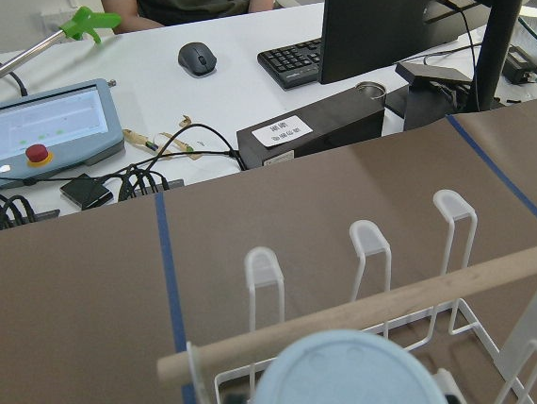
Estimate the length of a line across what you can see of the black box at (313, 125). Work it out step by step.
True size ≈ 23.8 cm
Edge pixels: (238, 144), (384, 108)
Size in the image = √((384 − 238)² + (144 − 108)²) = 150 px
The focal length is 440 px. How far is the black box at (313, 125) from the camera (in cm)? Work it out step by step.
Distance from the camera = focal length × true size / size in the image = 440 × 23.8 / 150 = 69.8 cm
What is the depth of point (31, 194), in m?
0.651
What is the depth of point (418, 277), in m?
0.426
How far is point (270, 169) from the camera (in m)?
0.542
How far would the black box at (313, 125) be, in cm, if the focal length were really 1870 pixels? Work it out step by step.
Distance from the camera = focal length × true size / size in the image = 1870 × 23.8 / 150 = 296.7 cm
